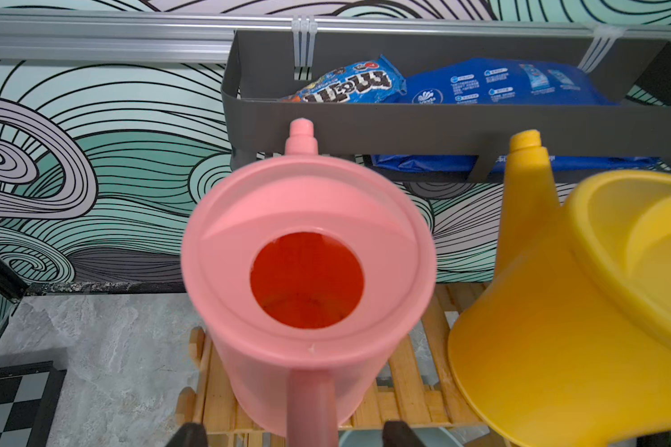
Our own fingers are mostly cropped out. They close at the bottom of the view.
Q: Give the lateral move that would center the gripper on the rack located at (417,403). (in metres) A rough figure will do. Number only. Positive means right.
A: 0.08
Q: Going 0.06 m along the direction the fingers point: short of the rack located at (417,403) still? Return a boolean.
A: true
Q: What is the fingertip distance to the pink watering can located at (279,233)? (in metres) A rough figure will do. Number only.
A: 0.07
